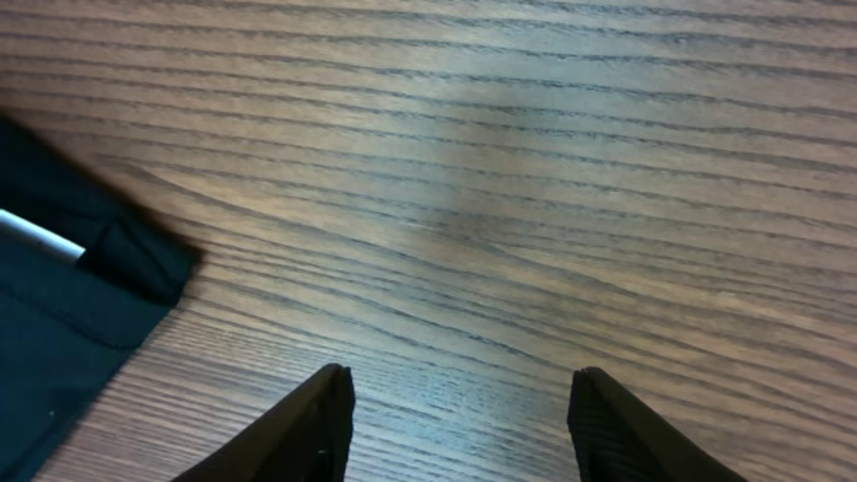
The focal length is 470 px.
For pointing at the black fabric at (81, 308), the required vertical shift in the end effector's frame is down.
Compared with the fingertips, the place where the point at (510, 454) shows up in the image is lower.
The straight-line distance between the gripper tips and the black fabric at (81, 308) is 7.0 inches.
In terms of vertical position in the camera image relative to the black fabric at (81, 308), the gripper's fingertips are further down.
